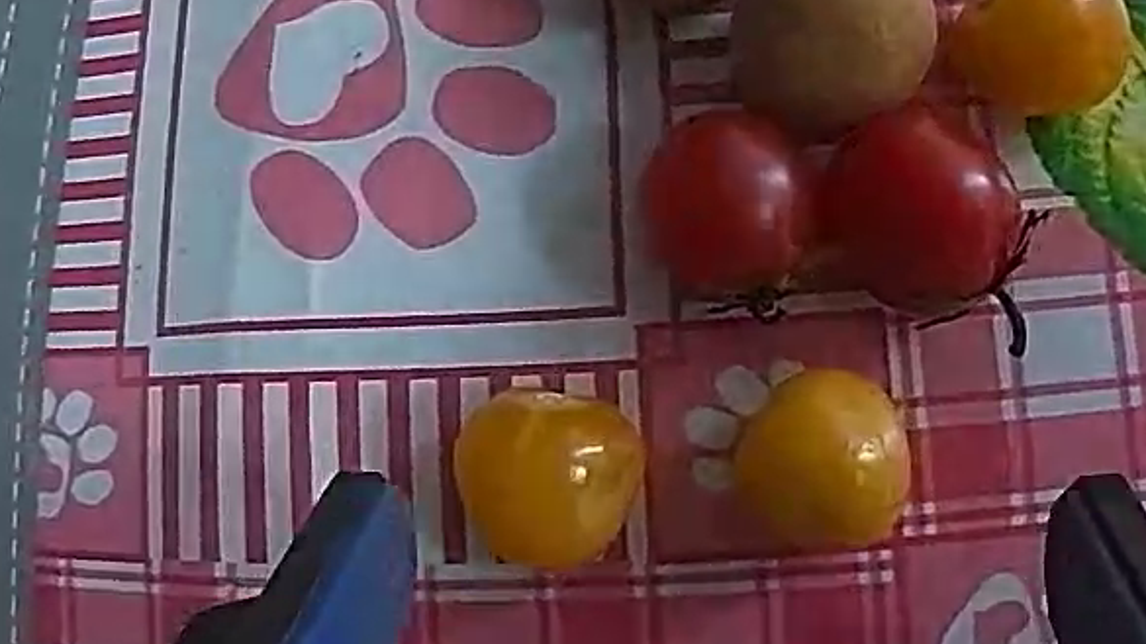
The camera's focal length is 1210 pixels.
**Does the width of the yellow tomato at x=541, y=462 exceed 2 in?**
Nope

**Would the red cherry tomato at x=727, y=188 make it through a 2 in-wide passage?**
Yep

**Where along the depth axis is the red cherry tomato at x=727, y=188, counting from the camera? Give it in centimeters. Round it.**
13 cm from the camera.

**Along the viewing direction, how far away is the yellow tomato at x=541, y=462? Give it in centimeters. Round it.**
The yellow tomato at x=541, y=462 sits about 13 cm away.

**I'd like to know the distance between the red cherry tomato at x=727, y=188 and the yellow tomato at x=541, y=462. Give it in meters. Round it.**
Estimated: 0.04 m.

